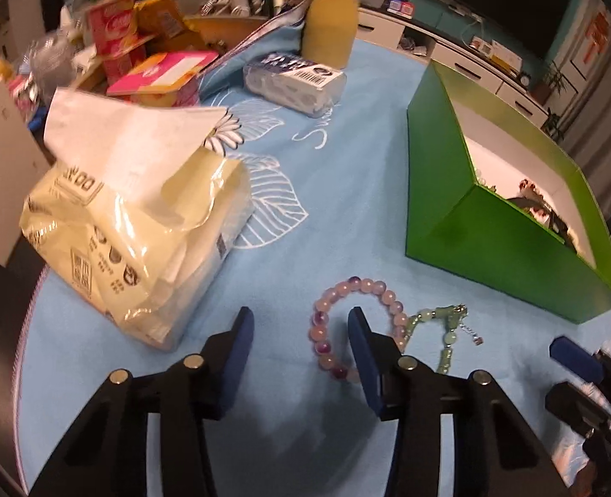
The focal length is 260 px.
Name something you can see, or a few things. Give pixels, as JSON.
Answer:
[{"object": "pink bead bracelet", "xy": [334, 317]}]

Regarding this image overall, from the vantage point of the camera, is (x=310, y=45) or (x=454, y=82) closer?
(x=454, y=82)

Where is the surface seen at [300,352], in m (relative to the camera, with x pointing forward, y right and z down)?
(0.122, -0.002, 0.052)

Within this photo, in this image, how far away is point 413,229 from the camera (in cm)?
15.6

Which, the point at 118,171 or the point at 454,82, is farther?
the point at 454,82

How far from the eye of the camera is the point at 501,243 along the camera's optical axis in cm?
11.8

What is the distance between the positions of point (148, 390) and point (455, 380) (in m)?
0.102

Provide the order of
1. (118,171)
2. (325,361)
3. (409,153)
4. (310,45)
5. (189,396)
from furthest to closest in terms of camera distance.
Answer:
(310,45)
(409,153)
(325,361)
(118,171)
(189,396)

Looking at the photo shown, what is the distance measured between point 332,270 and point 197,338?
0.267ft

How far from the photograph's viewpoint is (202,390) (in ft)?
0.218

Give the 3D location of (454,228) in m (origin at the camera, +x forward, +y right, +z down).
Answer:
(0.124, 0.080, -0.011)

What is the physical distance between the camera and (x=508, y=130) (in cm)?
21.7

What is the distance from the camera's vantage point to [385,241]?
161 mm

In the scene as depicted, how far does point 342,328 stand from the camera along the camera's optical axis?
0.131 metres

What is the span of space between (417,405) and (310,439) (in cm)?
7.3

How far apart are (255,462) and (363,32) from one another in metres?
1.886

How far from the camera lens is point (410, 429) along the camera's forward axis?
0.160 feet

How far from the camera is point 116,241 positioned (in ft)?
0.259
